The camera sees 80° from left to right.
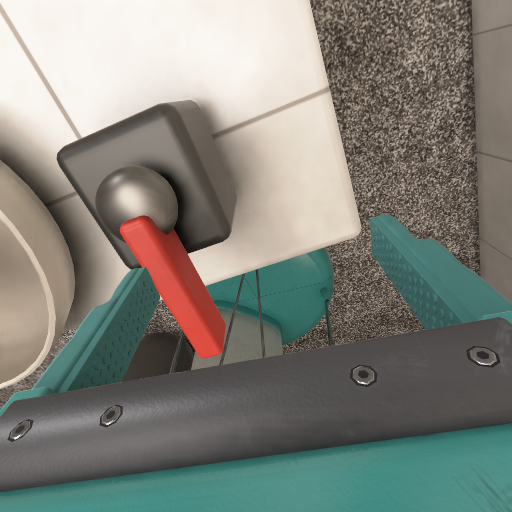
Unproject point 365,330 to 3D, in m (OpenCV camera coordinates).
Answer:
(0.486, 0.331, 1.353)

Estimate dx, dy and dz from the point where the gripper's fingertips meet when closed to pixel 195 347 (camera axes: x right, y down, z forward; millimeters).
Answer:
(-45, 65, 72)

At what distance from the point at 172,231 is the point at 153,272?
0.032m

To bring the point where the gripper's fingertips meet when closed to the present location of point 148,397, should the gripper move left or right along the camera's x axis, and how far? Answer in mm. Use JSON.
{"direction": "left", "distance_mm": 23}

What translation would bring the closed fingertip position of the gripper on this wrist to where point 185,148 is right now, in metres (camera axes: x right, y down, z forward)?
(-0.046, -0.070, 0.040)

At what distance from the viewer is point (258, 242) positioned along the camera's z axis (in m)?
0.327

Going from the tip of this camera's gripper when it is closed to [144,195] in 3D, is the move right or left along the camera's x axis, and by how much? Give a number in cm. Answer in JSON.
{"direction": "left", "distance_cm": 6.6}

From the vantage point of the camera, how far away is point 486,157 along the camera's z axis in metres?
0.947

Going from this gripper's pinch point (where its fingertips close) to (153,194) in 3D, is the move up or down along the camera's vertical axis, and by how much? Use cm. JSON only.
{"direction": "up", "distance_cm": 3.9}

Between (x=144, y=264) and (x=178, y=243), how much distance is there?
30 mm

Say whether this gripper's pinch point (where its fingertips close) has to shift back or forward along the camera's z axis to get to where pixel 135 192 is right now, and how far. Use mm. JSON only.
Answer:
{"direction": "forward", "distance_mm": 25}

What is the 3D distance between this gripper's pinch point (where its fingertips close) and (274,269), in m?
0.822

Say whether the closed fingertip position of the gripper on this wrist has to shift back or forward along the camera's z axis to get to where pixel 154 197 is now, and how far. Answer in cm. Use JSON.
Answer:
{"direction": "forward", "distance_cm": 2.9}

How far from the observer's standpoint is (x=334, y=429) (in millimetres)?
49

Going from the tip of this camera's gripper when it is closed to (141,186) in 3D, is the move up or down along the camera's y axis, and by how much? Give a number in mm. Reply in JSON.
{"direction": "up", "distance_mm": 43}

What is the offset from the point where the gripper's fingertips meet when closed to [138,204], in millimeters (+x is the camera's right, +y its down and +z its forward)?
(-70, -33, 27)

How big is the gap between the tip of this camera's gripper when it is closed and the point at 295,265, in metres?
0.822

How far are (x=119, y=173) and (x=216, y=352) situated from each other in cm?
13.9

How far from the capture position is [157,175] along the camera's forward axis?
0.183m

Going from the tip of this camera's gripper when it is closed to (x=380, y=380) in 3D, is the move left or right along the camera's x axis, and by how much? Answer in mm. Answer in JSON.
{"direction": "right", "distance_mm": 21}
